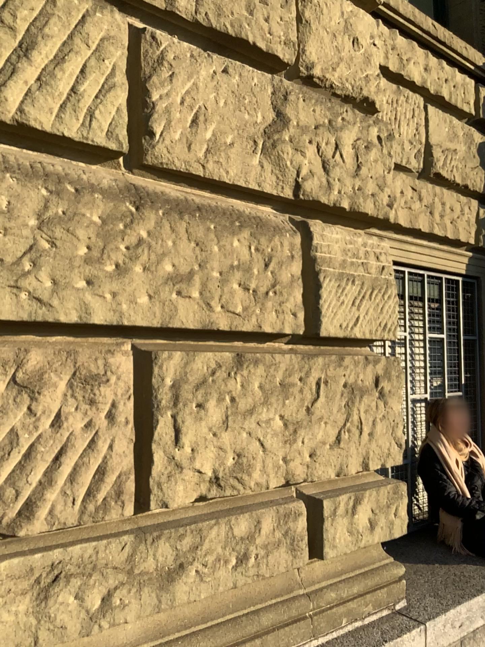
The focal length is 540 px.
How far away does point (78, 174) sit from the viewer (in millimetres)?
1446

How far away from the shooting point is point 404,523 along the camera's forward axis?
2191 mm

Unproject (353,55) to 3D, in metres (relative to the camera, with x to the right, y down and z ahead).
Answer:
(0.48, -1.11, 2.30)

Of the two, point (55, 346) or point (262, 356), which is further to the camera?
point (262, 356)

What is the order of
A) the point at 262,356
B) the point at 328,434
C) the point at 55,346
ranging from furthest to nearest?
1. the point at 328,434
2. the point at 262,356
3. the point at 55,346

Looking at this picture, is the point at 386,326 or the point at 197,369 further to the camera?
the point at 386,326

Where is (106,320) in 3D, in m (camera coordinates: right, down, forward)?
(-0.36, 0.01, 1.44)

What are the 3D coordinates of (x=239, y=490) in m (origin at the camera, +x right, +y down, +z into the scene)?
(0.00, 0.55, 1.72)

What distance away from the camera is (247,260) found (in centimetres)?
178

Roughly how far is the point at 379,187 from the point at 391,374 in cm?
82

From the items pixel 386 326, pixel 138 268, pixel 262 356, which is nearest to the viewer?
pixel 138 268

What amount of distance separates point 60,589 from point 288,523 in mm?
769

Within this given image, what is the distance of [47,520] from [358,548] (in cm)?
123

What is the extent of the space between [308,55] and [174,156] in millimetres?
806

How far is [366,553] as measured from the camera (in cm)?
209

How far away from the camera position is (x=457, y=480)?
2.88 meters

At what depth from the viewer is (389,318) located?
2209 mm

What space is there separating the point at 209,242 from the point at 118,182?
1.09ft

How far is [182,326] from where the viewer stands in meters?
1.59

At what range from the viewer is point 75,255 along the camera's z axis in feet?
4.61

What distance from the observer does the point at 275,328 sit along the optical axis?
5.97 feet

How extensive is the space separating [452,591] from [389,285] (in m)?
1.30

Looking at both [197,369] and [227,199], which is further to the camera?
[227,199]
